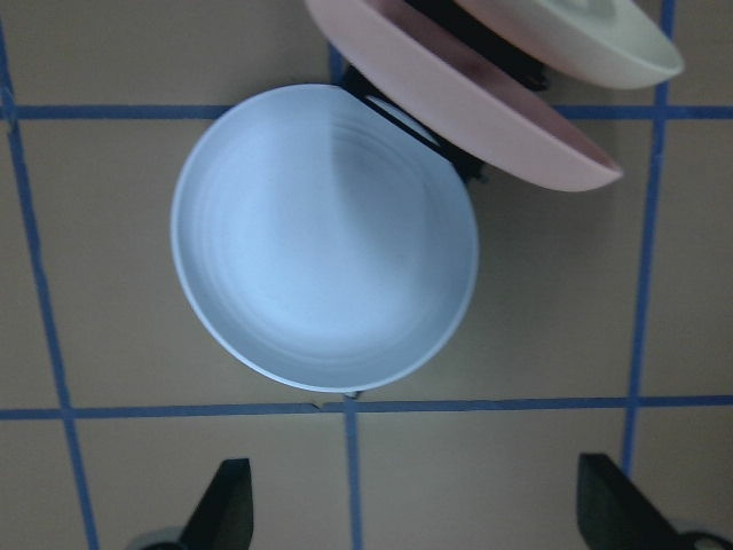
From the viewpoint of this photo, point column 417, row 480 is 471 millimetres away.
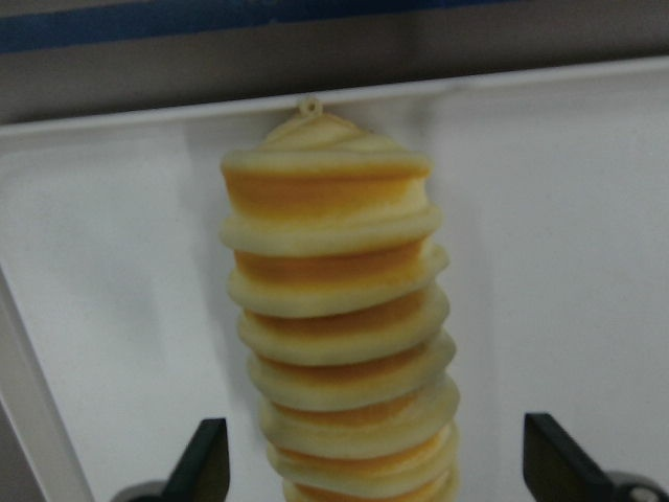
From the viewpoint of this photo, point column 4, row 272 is 177 millimetres away.
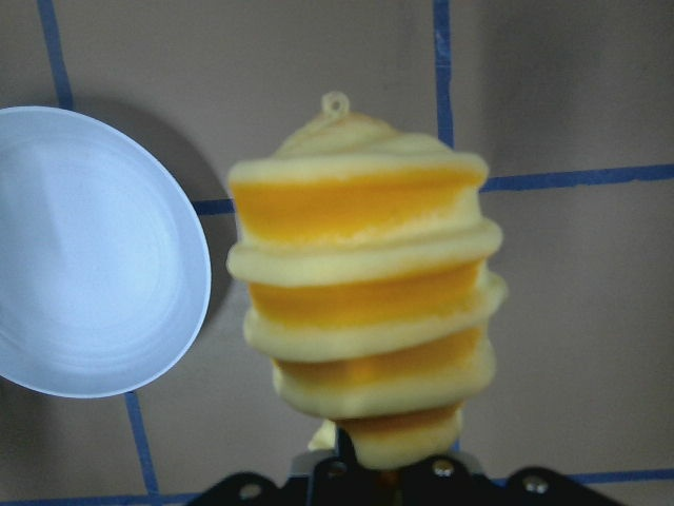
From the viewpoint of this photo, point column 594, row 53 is 302 millimetres away.
